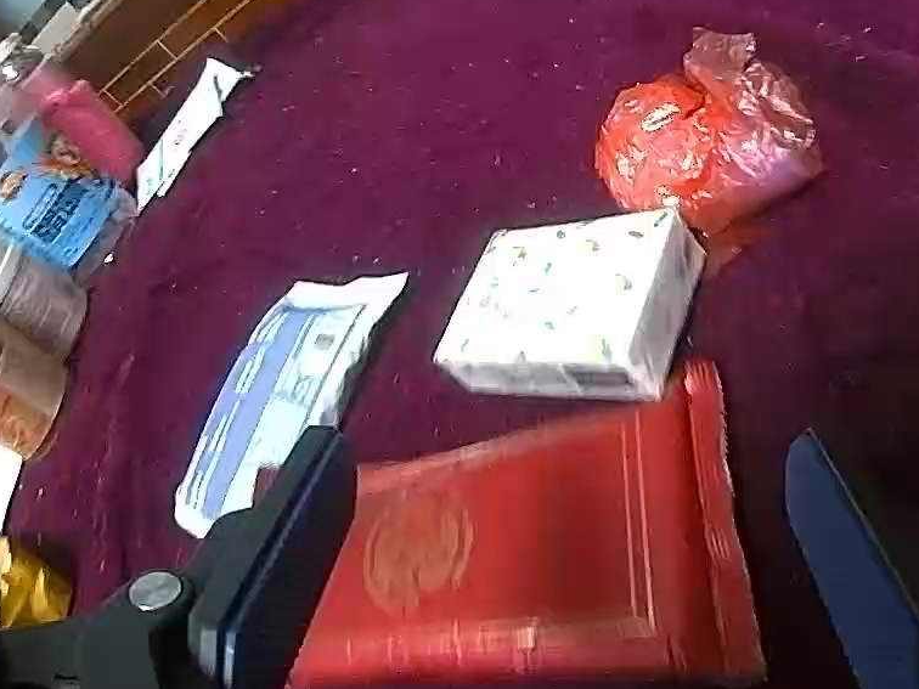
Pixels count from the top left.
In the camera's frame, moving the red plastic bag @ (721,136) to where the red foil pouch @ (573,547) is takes 43 mm to the left, 105 mm down and 40 mm back.
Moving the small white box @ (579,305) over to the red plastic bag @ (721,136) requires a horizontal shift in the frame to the right.
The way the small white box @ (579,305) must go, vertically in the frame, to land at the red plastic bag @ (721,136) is up.
